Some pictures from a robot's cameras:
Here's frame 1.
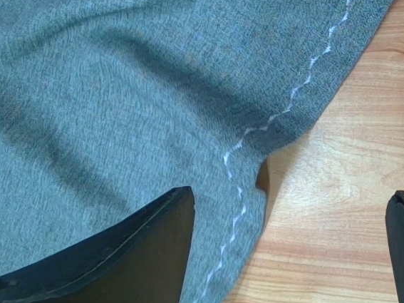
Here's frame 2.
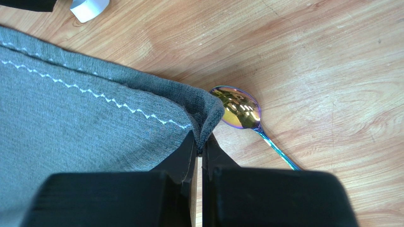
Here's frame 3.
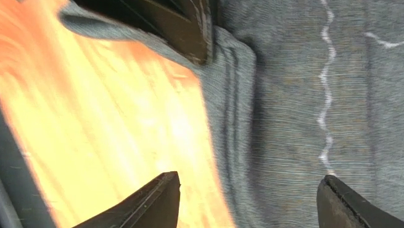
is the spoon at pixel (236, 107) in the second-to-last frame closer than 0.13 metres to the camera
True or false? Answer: False.
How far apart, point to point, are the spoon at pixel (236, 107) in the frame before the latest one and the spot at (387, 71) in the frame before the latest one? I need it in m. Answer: Straight-line distance, the spoon at pixel (236, 107) in the frame before the latest one to the spot at (387, 71) in the frame before the latest one: 0.114 metres.
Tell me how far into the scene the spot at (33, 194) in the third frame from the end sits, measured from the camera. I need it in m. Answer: Along the camera's viewing axis, the spot at (33, 194) in the third frame from the end is 0.411 metres out.
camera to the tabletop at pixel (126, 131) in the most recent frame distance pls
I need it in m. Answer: The camera's distance to the tabletop at pixel (126, 131) in the most recent frame comes out to 0.242 metres.
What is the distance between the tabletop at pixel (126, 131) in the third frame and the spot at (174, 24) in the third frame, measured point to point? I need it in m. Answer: The estimated distance from the spot at (174, 24) in the third frame to the tabletop at pixel (126, 131) in the third frame is 0.080 metres.
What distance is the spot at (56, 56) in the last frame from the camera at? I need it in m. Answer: The spot at (56, 56) in the last frame has a depth from the camera of 0.262 metres.
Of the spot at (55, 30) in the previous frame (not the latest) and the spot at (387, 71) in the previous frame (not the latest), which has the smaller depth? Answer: Between the spot at (387, 71) in the previous frame (not the latest) and the spot at (55, 30) in the previous frame (not the latest), the nearer to the camera turns out to be the spot at (387, 71) in the previous frame (not the latest).
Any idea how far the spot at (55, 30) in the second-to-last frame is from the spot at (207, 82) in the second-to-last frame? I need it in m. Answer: Straight-line distance, the spot at (55, 30) in the second-to-last frame to the spot at (207, 82) in the second-to-last frame: 0.195 metres.
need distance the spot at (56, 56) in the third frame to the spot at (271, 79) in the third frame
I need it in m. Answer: The spot at (56, 56) in the third frame and the spot at (271, 79) in the third frame sit about 0.137 metres from each other.
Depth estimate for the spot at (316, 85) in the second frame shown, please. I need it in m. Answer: From where the picture was taken, the spot at (316, 85) in the second frame shown is about 0.166 metres away.
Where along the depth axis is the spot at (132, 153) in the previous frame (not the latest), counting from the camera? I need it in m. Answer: In camera coordinates, the spot at (132, 153) in the previous frame (not the latest) has a depth of 0.224 metres.
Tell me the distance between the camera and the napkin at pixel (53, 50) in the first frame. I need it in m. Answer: The z-distance from the camera to the napkin at pixel (53, 50) in the first frame is 0.374 metres.
